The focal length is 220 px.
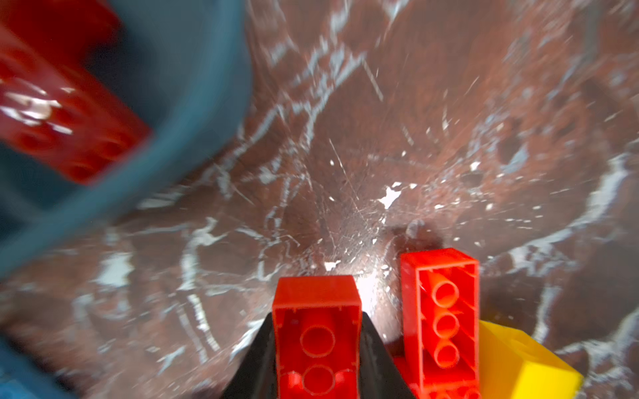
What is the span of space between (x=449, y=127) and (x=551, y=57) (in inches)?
2.62

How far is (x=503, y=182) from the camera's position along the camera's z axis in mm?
130

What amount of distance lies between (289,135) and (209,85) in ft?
0.223

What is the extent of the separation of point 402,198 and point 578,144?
108mm

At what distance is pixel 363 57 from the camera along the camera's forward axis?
118 millimetres

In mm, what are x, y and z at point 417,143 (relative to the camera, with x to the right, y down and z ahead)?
(55, -29, 125)

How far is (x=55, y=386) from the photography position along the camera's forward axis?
0.408 feet

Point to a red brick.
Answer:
[316, 300]

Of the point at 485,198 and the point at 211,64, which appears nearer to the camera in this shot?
the point at 211,64

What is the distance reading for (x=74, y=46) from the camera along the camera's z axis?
9.8 cm

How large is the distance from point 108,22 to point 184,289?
0.126m

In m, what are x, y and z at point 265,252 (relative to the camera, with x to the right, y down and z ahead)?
(-0.030, 0.028, 0.127)

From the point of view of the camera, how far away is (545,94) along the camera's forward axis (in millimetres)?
126

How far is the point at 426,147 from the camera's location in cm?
12.5

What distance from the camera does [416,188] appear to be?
128 millimetres

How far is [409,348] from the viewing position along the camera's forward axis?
126 millimetres

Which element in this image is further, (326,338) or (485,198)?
(485,198)

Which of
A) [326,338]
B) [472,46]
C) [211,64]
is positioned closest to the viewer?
[211,64]
